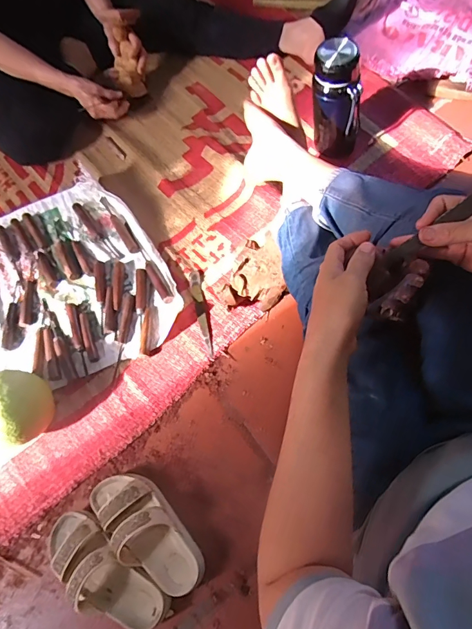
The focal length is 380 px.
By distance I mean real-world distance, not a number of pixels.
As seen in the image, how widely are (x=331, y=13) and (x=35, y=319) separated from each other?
40.24 inches

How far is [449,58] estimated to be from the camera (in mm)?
892

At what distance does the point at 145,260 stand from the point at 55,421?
362 mm

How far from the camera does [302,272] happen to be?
59.2 centimetres

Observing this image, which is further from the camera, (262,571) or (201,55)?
(201,55)

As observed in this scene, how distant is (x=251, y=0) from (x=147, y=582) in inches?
56.34

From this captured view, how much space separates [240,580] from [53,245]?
0.78 metres

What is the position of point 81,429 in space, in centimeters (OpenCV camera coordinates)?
(-28.0, 22.0, 74.6)

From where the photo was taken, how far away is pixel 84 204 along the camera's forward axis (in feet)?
3.16

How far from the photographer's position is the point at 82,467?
2.343 feet

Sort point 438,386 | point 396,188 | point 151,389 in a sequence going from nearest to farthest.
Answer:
point 438,386 < point 396,188 < point 151,389

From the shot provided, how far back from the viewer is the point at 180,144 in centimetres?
99.1

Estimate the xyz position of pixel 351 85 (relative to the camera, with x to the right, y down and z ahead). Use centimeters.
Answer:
(22.3, -42.9, 72.2)

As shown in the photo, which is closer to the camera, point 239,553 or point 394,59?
point 239,553

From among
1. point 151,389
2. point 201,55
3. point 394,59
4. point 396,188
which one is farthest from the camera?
point 201,55

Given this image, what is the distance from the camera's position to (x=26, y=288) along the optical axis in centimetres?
89.8

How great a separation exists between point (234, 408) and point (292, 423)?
15.61 inches

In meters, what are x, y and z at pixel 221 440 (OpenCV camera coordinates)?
(-0.021, 0.231, 0.681)

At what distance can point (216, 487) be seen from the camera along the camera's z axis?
0.65 m

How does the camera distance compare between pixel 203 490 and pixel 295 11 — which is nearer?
pixel 203 490

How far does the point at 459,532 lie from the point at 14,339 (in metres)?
0.87

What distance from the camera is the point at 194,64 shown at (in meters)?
1.09

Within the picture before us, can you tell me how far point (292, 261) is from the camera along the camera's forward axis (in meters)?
0.63
